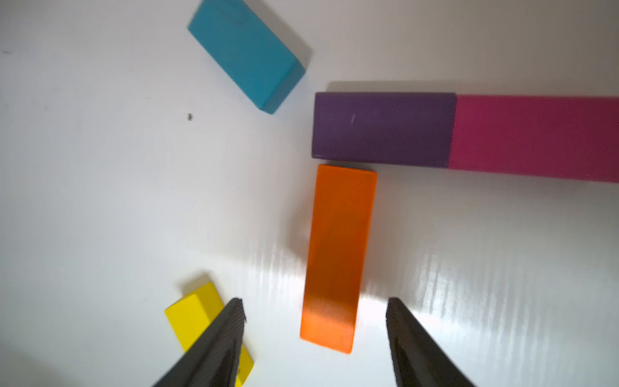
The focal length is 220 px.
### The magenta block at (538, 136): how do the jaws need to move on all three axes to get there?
8.5 centimeters right / 6.9 centimeters up / 2.0 centimeters forward.

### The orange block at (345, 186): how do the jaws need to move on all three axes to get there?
1.5 centimeters right / 4.5 centimeters up / 2.8 centimeters forward.

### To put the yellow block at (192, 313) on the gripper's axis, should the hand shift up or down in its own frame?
Down.

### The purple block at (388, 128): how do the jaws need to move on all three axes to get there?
3.2 centimeters right / 6.9 centimeters up / 3.2 centimeters forward.

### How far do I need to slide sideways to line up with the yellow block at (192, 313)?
7.1 centimeters left.

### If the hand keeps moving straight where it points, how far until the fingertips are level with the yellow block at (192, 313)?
2.2 centimeters.

